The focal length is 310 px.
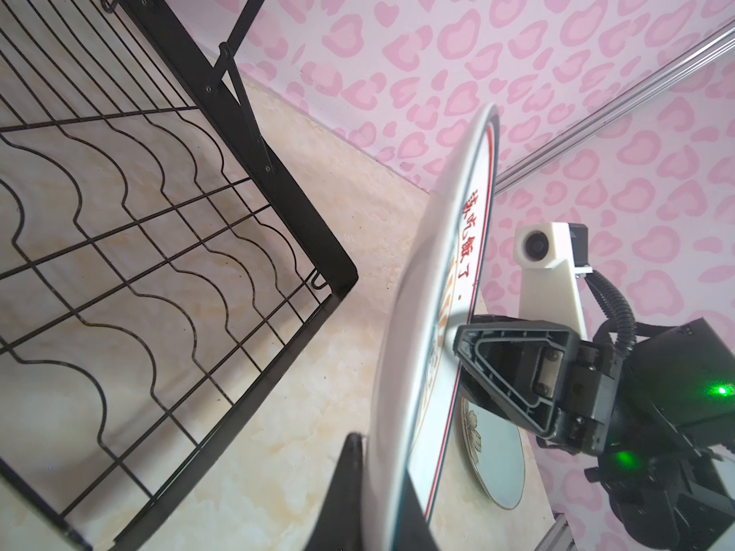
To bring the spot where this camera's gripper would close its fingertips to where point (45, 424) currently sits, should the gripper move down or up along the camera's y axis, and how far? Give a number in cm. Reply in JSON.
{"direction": "down", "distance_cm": 3.6}

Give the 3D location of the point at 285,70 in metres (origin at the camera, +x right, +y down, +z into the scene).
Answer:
(-0.134, -0.311, 0.501)

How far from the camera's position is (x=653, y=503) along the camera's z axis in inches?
8.45

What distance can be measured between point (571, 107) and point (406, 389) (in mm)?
843

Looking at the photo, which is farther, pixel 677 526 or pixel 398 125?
pixel 398 125

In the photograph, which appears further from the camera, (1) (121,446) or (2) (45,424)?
(1) (121,446)

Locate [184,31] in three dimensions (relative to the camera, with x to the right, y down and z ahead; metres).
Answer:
(-0.187, -0.233, 0.315)

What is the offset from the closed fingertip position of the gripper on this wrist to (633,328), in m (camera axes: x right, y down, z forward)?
(0.180, -0.018, 0.113)

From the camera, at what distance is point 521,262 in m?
0.241

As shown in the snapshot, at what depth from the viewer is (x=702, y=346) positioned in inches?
7.85

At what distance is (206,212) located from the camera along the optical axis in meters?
0.305

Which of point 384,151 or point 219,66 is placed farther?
point 384,151

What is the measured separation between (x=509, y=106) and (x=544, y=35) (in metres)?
0.130

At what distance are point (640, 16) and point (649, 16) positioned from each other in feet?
0.059

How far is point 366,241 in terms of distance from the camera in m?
0.522

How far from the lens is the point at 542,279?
226 millimetres

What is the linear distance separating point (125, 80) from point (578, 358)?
1.462 feet

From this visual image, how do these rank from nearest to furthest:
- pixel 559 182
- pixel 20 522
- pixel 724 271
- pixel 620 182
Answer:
pixel 20 522 < pixel 724 271 < pixel 620 182 < pixel 559 182

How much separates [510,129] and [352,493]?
80.3cm

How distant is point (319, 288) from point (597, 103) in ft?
2.480

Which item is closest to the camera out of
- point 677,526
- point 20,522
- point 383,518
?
point 383,518

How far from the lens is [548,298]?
0.222 meters

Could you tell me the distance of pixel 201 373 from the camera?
0.254m

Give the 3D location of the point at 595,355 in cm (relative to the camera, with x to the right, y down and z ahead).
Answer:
(14.2, 4.7, 19.1)

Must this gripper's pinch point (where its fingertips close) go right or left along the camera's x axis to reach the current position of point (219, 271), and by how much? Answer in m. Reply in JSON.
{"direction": "left", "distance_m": 0.140}

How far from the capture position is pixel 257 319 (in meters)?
0.306

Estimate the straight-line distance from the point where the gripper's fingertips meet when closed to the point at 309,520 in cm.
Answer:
25.5
